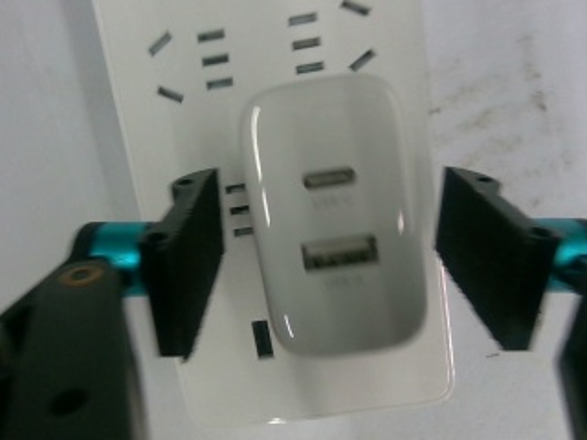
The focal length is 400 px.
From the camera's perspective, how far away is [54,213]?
0.150 m

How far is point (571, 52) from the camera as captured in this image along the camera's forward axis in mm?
132

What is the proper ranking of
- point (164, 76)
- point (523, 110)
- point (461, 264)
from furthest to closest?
point (523, 110) → point (164, 76) → point (461, 264)

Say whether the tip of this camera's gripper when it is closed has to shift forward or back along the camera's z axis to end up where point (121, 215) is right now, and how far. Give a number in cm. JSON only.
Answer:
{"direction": "forward", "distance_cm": 3.7}

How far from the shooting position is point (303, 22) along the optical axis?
0.349ft

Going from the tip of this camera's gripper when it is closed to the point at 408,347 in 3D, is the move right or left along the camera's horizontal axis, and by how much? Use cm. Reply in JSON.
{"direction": "right", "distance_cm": 2.5}

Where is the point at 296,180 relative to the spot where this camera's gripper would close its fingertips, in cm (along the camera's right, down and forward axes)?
(-0.9, -1.7, -0.7)

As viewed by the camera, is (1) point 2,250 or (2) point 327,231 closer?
(2) point 327,231

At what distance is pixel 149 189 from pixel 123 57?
37 mm

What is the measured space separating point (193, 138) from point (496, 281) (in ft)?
0.277

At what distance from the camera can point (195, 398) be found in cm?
12.7

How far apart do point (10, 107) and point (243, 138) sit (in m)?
0.097

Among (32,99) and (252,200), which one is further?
(32,99)

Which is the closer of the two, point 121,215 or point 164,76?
point 164,76

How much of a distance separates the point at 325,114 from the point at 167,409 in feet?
0.442

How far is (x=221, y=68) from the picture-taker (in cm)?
10.9

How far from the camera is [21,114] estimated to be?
145 mm

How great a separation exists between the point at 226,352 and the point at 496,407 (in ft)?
0.364

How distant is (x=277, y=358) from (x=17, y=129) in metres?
0.124

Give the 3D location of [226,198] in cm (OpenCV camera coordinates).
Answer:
(-1.9, -0.6, 11.6)

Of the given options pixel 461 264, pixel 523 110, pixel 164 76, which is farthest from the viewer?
pixel 523 110

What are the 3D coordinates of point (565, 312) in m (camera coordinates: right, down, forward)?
(0.100, 0.034, 0.144)

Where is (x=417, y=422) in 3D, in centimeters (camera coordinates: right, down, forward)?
(5.0, 8.1, 15.9)

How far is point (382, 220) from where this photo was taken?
10.6cm

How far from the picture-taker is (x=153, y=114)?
0.370ft

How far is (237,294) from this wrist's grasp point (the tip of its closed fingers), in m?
0.032

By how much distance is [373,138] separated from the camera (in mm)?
104
